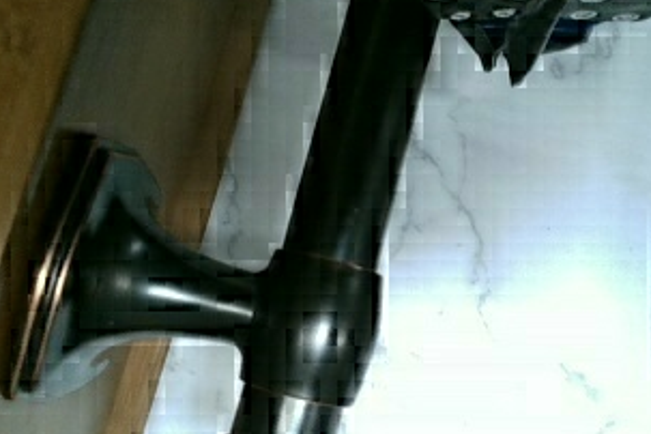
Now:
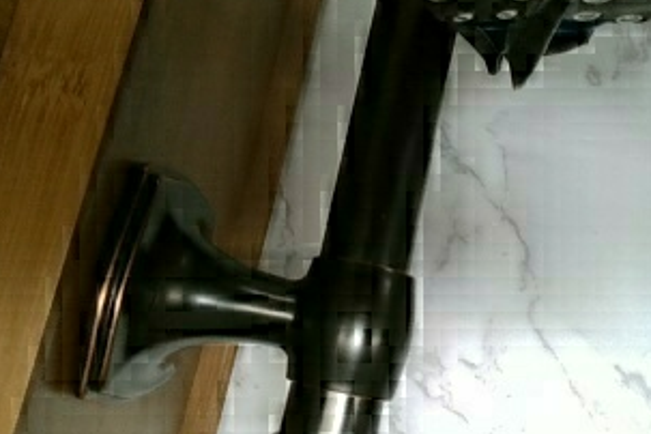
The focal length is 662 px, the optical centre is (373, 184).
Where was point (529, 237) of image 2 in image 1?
[484, 230]
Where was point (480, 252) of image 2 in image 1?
[434, 242]
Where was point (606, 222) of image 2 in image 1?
[561, 219]
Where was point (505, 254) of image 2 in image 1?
[460, 246]
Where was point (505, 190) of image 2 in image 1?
[464, 180]
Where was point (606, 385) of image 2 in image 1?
[550, 382]
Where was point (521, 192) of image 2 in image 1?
[479, 183]
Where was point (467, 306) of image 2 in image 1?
[417, 297]
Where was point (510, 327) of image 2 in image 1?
[459, 321]
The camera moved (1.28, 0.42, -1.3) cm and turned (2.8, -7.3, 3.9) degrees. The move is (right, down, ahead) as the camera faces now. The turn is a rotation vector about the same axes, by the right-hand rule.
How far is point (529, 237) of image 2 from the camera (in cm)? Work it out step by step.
Same point in image 1: (484, 230)
Lens distortion: small
Corrected for the turn = (484, 230) rotated by (-2.8, 7.3, -3.9) degrees = (578, 254)
Shift in x = 578 − 529 = 49 px
Pixels from centre = 578 − 373 = 205 px
Depth = (focal length × move right − pixels from centre × move ahead) ÷ shift = (662 × 1.28 − 205 × (-1.3)) ÷ 49 = (847.36 − (-266.5)) ÷ 49 = 1113.86 ÷ 49 = 22.7 cm
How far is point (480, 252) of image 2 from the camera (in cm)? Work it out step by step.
Same point in image 1: (434, 242)
Lens distortion: small
Corrected for the turn = (434, 242) rotated by (-2.8, 7.3, -3.9) degrees = (526, 269)
Shift in x = 526 − 480 = 46 px
Pixels from centre = 526 − 373 = 153 px
Depth = (focal length × move right − pixels from centre × move ahead) ÷ shift = (662 × 1.28 − 153 × (-1.3)) ÷ 46 = (847.36 − (-198.9)) ÷ 46 = 1046.26 ÷ 46 = 22.7 cm
